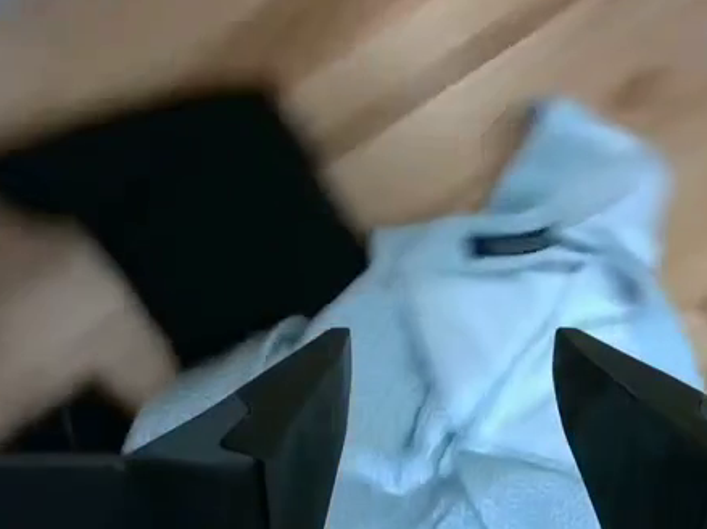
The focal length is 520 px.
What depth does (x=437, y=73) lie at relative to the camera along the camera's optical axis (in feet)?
0.959

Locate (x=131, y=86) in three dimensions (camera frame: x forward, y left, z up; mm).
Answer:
(270, 109, 88)

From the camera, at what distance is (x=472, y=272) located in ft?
0.900

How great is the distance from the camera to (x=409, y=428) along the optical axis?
0.852 feet

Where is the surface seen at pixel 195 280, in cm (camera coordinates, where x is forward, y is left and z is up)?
(28.1, 8.1, -0.8)

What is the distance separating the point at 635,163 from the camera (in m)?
0.317

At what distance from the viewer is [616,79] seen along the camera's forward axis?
31.1 cm

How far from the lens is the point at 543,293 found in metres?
0.277

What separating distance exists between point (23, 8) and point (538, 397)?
1.029 feet

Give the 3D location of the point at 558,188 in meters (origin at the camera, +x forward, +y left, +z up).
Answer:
(0.305, -0.125, 0.046)

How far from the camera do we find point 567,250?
0.964ft

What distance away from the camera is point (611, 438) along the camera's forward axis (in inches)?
3.04

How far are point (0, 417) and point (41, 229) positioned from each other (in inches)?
4.07

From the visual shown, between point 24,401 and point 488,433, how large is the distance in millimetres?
245

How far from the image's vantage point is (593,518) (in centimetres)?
30.5

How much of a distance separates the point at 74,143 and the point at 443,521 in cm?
27.3

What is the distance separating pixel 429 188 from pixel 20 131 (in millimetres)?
208

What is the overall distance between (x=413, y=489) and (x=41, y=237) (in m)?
0.229
